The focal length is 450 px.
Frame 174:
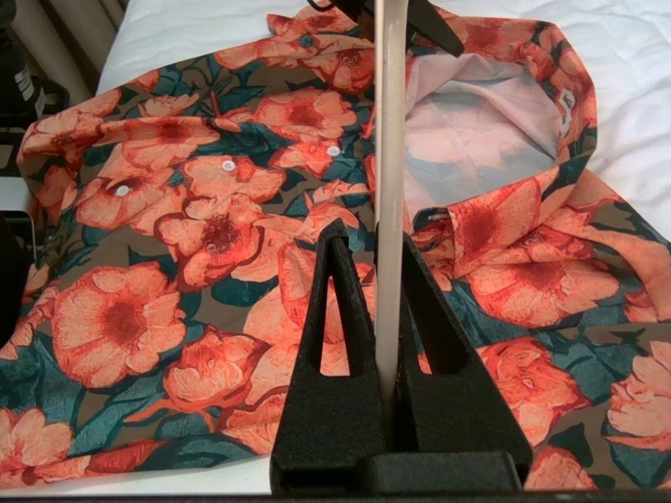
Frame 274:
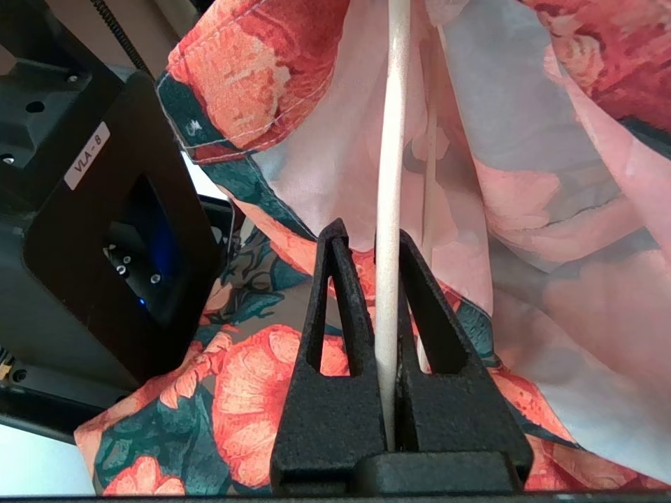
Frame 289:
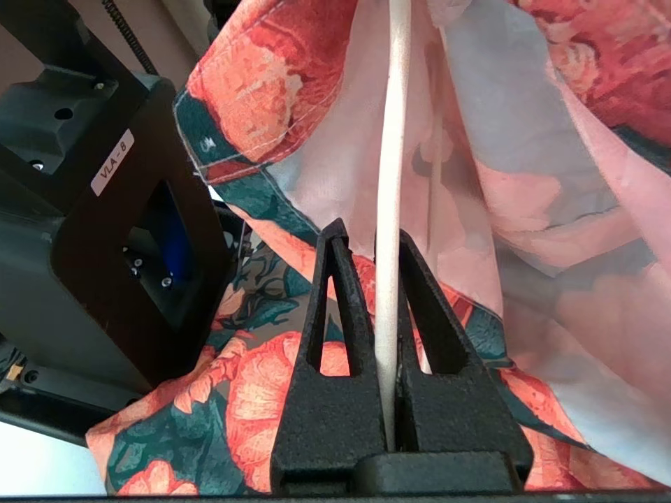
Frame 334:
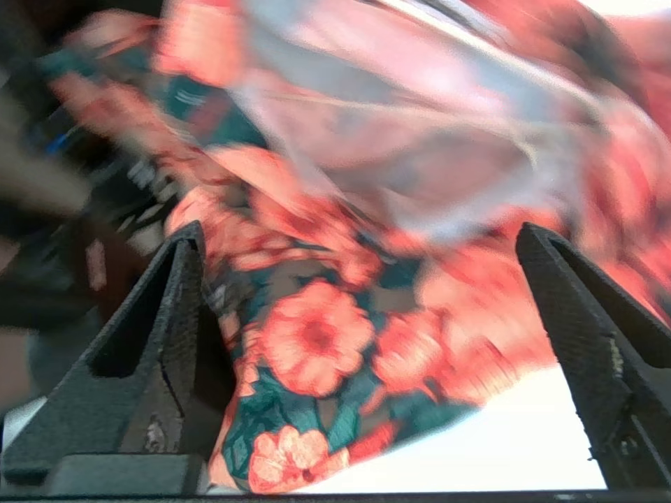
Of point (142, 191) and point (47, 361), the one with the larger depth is point (142, 191).
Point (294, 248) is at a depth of 45 centimeters.
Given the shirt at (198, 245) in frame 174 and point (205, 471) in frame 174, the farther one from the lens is the shirt at (198, 245) in frame 174.
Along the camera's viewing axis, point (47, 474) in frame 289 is 35 centimeters out.
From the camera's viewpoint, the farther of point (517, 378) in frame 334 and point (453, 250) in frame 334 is point (453, 250) in frame 334.
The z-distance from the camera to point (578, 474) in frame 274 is 22 centimeters.
